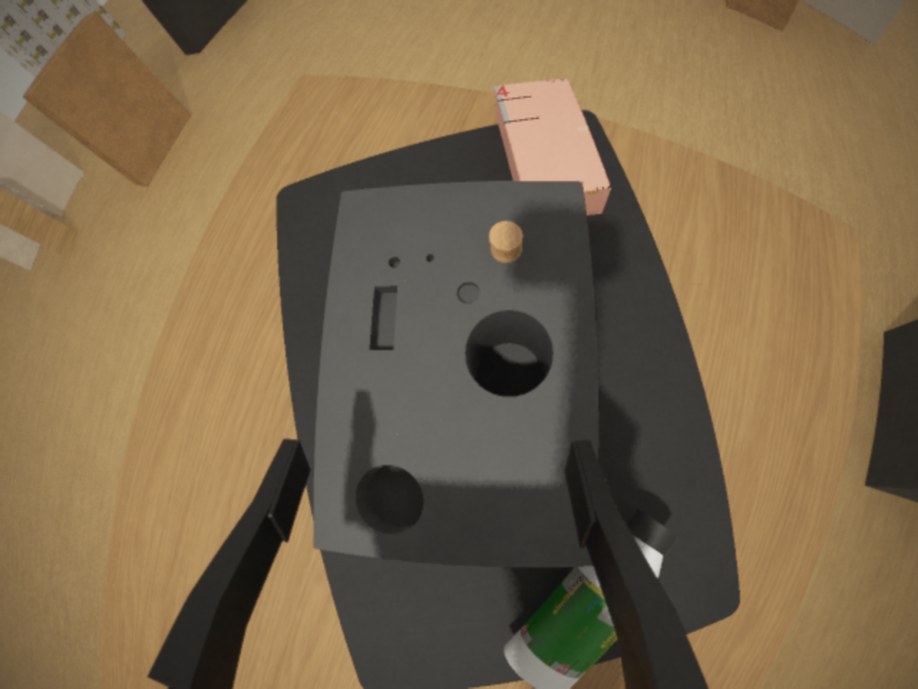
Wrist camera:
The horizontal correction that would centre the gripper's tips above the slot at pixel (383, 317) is 69 millimetres.
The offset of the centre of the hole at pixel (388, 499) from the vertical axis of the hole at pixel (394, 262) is 110 millimetres.
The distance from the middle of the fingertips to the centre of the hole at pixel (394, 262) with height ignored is 93 millimetres.
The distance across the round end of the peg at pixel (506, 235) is 15 millimetres.
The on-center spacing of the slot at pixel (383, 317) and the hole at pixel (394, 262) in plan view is 28 millimetres.
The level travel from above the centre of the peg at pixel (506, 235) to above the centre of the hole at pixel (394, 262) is 54 millimetres.
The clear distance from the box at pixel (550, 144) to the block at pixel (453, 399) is 13 millimetres.
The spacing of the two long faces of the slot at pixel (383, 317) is 12 millimetres.
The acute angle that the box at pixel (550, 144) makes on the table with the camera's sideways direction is 82 degrees.
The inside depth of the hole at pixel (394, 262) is 7 millimetres.
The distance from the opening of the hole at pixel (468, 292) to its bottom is 4 millimetres.
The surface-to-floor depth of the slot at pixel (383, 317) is 10 millimetres.
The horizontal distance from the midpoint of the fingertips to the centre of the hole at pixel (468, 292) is 72 millimetres.
